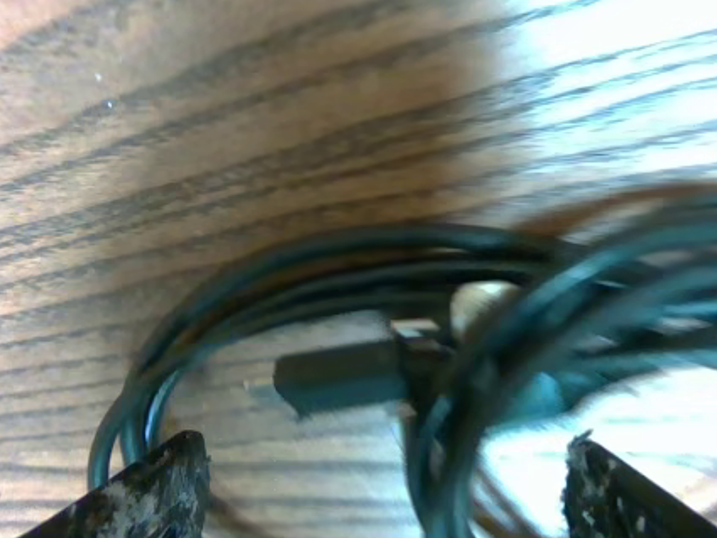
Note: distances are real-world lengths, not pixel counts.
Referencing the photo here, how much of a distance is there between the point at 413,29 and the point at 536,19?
1.9cm

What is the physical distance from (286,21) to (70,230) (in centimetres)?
5.4

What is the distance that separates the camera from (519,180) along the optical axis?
89mm

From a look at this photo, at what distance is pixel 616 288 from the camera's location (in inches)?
3.55

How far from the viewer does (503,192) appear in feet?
0.296

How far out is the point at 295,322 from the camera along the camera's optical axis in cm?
10.2

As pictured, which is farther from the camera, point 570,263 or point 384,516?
point 384,516

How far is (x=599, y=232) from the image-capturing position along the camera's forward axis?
0.090 metres

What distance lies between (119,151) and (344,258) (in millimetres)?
42

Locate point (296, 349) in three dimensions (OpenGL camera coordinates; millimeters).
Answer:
(-12, -15, -106)

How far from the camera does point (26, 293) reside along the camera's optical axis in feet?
0.356

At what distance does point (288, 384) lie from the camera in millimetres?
106

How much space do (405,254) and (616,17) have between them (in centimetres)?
4.9

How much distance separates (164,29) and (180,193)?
0.026m

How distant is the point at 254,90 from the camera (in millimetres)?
90

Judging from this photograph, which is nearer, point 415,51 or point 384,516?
point 415,51

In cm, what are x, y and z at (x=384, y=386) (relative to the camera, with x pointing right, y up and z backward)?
(0.5, -2.2, -10.1)

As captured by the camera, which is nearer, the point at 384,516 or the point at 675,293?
the point at 675,293

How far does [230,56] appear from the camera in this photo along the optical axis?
3.48 inches

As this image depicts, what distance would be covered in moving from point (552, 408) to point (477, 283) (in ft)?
0.093

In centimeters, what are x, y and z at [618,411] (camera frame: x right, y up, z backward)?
(5.0, -2.7, -10.2)
